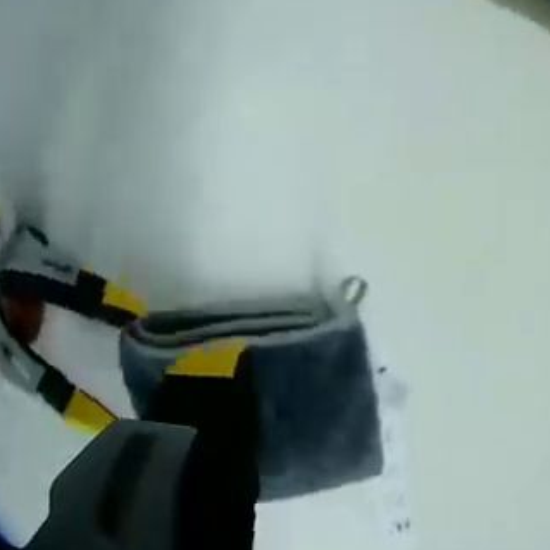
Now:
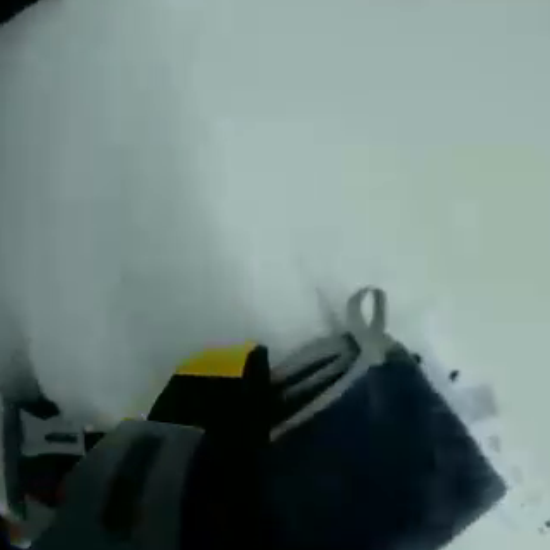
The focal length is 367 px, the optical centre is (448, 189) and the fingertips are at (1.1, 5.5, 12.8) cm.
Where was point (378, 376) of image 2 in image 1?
[341, 338]
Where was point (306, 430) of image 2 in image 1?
[266, 351]
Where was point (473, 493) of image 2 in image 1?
[360, 455]
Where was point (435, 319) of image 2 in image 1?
[384, 324]
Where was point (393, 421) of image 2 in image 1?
[331, 374]
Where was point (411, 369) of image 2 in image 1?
[362, 345]
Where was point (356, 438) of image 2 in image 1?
[304, 370]
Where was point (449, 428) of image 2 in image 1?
[367, 397]
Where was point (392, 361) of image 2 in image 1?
[354, 332]
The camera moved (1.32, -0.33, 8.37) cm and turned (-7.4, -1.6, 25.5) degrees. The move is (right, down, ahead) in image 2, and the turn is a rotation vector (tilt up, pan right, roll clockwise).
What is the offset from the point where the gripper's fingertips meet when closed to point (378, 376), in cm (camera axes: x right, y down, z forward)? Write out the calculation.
Same point in image 1: (341, 338)
Lens distortion: significant, but it mostly cancels in the depth
Corrected for the turn = (341, 338) rotated by (7.4, 1.6, -25.5) degrees = (417, 313)
Disparity in y = 313 − 376 = -63 px
Pixels from centre = 313 − 189 = 124 px
Depth = (focal length × move down − pixels from centre × move ahead) ÷ disparity = (367 × (-0.33) − 124 × 8.37) ÷ (-63) = (-121.11 − 1037.88) ÷ (-63) = -1158.99 ÷ (-63) = 18.4 cm
Right of the camera ≈ -3.9 cm
Down from the camera ≈ 10.5 cm
From the fingertips = (right, down, depth) − fingertips = (-3.9, 10.5, 18.4) − (1.1, 5.5, 12.8) = (-5.0, 5.0, 5.6) cm
Between the fingers? no
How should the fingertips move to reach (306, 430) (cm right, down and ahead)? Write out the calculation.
Same point in image 1: (266, 351)
Lens distortion: too large to triangulate
Depth by eye ≈ 14.9 cm
Right of the camera ≈ -7.3 cm
Down from the camera ≈ 12.5 cm
From the fingertips = (right, down, depth) − fingertips = (-7.3, 12.5, 14.9) − (1.1, 5.5, 12.8) = (-8.4, 7.0, 2.1) cm
Between the fingers? no
